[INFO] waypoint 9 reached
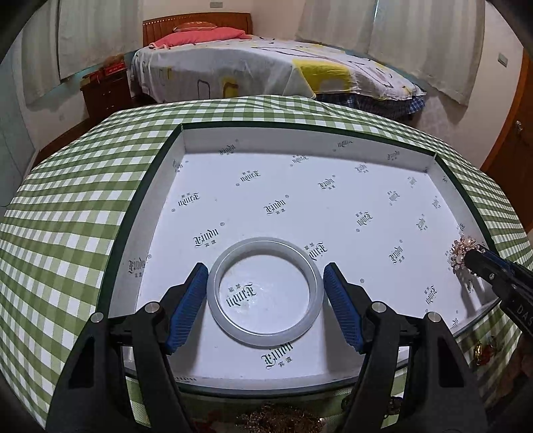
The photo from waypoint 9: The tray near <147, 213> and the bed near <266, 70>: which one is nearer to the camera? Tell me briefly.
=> The tray sits closer.
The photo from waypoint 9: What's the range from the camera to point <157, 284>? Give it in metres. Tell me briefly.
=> Roughly 0.115 meters.
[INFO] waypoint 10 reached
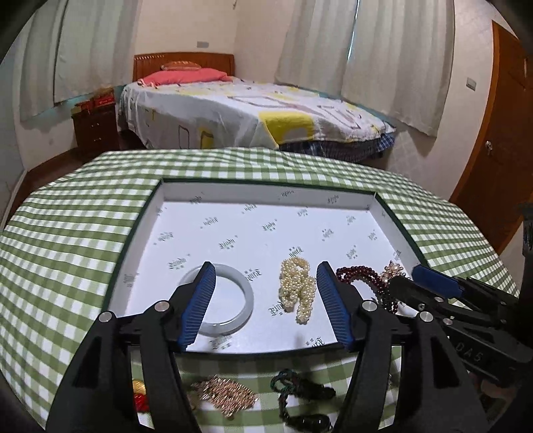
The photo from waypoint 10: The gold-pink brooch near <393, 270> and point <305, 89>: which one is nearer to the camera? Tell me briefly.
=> The gold-pink brooch near <393, 270> is closer to the camera.
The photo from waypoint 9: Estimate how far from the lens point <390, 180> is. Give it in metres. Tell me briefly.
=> 0.202 meters.
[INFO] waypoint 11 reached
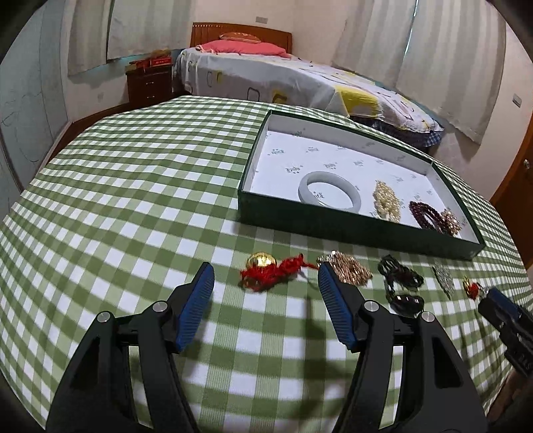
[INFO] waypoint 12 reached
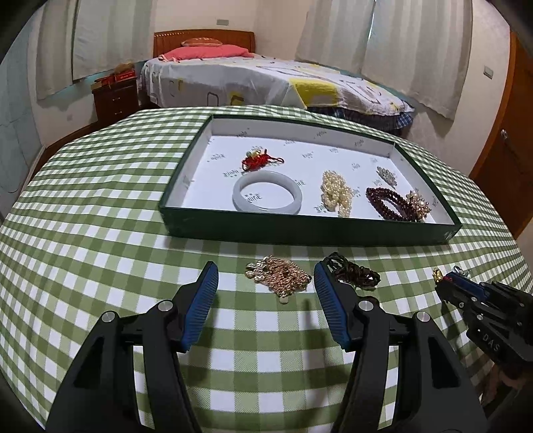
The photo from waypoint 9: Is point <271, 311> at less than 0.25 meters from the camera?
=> Yes
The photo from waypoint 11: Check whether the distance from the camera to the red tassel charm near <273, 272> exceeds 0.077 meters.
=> Yes
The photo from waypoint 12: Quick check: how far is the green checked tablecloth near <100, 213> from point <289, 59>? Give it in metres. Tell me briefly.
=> approx 2.502 meters
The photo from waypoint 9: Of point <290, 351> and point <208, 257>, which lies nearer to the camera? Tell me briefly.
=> Closer: point <290, 351>
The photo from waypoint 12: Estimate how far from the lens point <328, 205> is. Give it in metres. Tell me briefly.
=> 0.204 meters.
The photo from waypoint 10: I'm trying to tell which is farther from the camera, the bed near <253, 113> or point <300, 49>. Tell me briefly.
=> Farther: point <300, 49>
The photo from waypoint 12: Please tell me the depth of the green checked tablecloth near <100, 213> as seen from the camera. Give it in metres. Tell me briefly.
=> About 0.167 meters.
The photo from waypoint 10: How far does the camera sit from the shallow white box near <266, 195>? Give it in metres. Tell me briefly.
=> That's 0.282 meters.
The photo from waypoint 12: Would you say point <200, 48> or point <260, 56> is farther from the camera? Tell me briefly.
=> I'd go with point <260, 56>.
